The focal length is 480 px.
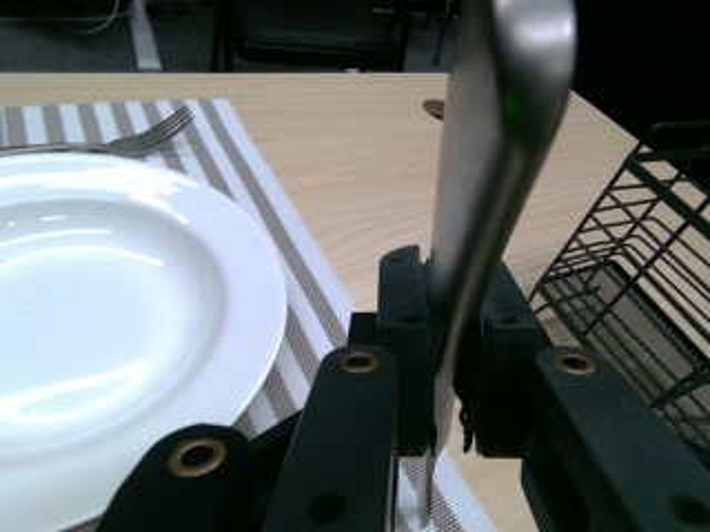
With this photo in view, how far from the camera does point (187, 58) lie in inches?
69.31

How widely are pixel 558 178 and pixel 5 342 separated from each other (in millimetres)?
446

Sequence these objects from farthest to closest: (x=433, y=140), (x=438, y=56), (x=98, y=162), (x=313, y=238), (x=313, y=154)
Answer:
(x=438, y=56) > (x=433, y=140) > (x=313, y=154) > (x=313, y=238) > (x=98, y=162)

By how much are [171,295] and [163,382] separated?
5.6 centimetres

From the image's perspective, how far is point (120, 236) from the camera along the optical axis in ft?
0.949

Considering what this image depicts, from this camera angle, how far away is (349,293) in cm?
30.8

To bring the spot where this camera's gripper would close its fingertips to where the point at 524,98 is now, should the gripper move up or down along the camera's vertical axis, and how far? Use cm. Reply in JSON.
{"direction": "up", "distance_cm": 2.4}

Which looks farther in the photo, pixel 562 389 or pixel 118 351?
pixel 118 351

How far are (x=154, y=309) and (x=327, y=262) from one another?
0.354 ft

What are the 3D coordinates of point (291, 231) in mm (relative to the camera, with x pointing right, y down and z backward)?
(-43, -24, -338)

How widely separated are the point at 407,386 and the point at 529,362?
20 millimetres

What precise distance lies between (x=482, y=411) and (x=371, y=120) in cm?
42.0

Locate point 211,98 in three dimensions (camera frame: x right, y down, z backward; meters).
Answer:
(-0.125, -0.148, -0.437)

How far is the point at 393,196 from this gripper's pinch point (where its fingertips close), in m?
0.284

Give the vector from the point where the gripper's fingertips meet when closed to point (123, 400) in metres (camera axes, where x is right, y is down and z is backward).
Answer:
(-0.126, 0.054, -0.119)

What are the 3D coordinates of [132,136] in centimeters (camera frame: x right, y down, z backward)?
(-16.4, -9.6, -37.3)

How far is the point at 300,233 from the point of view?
1.110 ft

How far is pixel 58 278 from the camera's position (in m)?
0.271

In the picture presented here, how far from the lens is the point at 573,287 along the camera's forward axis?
0.346 m

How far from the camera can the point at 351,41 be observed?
1.102 m

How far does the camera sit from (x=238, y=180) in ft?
1.197

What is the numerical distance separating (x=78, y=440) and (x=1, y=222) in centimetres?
13.3

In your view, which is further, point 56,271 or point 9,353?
point 56,271

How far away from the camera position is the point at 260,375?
8.60 inches

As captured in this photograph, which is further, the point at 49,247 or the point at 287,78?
the point at 287,78

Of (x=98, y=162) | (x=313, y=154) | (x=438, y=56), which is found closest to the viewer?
(x=98, y=162)

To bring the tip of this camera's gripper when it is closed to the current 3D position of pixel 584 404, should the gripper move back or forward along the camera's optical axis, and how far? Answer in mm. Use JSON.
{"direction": "back", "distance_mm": 51}
